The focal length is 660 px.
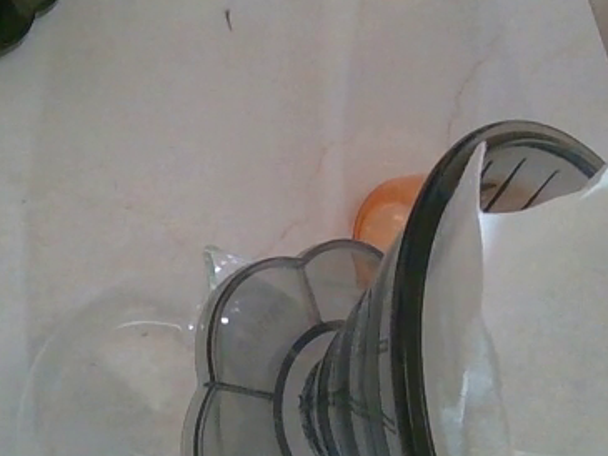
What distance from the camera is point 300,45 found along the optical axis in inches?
14.56

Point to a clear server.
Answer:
(104,386)

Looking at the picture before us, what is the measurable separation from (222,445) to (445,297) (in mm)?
76

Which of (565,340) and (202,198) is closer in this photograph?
(565,340)

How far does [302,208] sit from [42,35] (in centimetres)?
14.0

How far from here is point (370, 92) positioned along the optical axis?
396 millimetres

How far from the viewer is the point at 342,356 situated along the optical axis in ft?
0.426

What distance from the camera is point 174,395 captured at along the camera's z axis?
0.266m

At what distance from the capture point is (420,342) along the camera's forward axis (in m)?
0.092

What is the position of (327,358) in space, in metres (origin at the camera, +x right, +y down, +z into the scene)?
(0.005, 0.030, 0.148)

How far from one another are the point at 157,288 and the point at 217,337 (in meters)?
0.128

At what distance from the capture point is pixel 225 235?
0.997 ft

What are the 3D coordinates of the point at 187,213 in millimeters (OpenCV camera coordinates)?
(-51, -6, 294)

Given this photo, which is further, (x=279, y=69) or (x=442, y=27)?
(x=442, y=27)

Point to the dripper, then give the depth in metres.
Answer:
(297, 453), 0.156 metres

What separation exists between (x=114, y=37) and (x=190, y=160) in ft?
0.203

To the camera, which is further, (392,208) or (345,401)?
(392,208)

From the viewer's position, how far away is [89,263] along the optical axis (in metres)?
0.260

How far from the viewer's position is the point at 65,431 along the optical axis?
236mm
